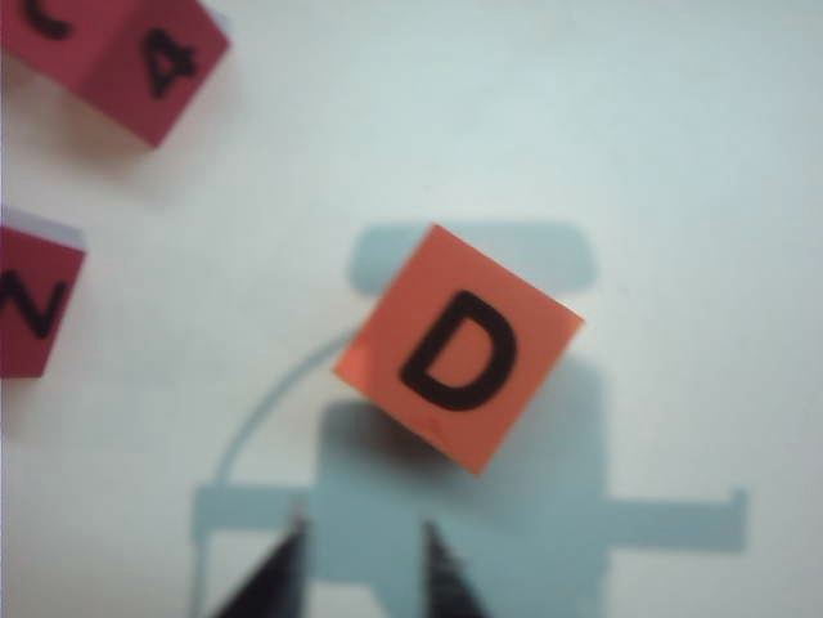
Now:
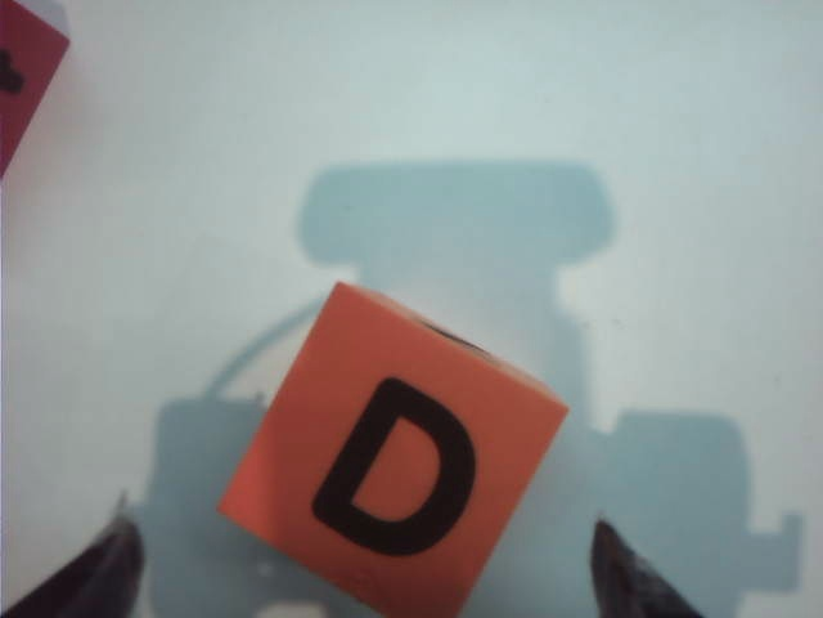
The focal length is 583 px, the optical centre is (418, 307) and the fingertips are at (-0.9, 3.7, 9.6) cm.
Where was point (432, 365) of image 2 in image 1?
[493, 283]
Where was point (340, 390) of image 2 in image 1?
[426, 295]
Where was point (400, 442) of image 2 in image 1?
[465, 334]
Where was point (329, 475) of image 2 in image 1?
[412, 353]
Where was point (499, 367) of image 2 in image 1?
[539, 288]
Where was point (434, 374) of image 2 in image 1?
[493, 289]
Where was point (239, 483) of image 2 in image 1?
[350, 354]
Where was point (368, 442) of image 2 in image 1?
[442, 332]
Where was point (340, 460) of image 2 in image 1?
[421, 343]
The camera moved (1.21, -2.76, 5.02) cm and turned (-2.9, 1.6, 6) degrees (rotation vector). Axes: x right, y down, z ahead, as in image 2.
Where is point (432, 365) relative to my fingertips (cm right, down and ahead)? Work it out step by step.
Same point in image 1: (493, 283)
Lens distortion: small
With the camera's turn undone = (493, 283) rotated by (2.9, -1.6, -6) degrees = (472, 247)
Disparity in y = 247 - 365 = -118 px
Pixels from centre = 247 - 307 = -60 px
Depth = (focal length * move down - pixels from centre * move ahead) / disparity = (583 * (-2.76) - (-60) * 5.02) / (-118) = (-1609.08 - (-301.2)) / (-118) = -1307.88 / (-118) = 11.1 cm
Right of the camera = (x - centre x) * depth / focal length = (432 - 418) * 11.1 / 583 = 0.3 cm
Down from the camera = (y - centre y) * depth / focal length = (365 - 307) * 11.1 / 583 = 1.1 cm
Offset = (right, down, depth) - fingertips = (0.3, 1.1, 11.1) - (-0.9, 3.7, 9.6) = (1.2, -2.6, 1.5) cm
Between the fingers? no
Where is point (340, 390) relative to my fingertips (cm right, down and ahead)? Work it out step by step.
Same point in image 1: (426, 295)
Lens distortion: small
With the camera's turn undone = (426, 295) rotated by (2.9, -1.6, -6) degrees = (407, 266)
Disparity in y = 266 - 390 = -124 px
Pixels from centre = 266 - 307 = -41 px
Depth = (focal length * move down - pixels from centre * move ahead) / disparity = (583 * (-2.76) - (-41) * 5.02) / (-124) = (-1609.08 - (-205.82)) / (-124) = -1403.26 / (-124) = 11.3 cm
Right of the camera = (x - centre x) * depth / focal length = (340 - 418) * 11.3 / 583 = -1.5 cm
Down from the camera = (y - centre y) * depth / focal length = (390 - 307) * 11.3 / 583 = 1.6 cm
Offset = (right, down, depth) - fingertips = (-1.5, 1.6, 11.3) - (-0.9, 3.7, 9.6) = (-0.6, -2.1, 1.7) cm
Between the fingers? no
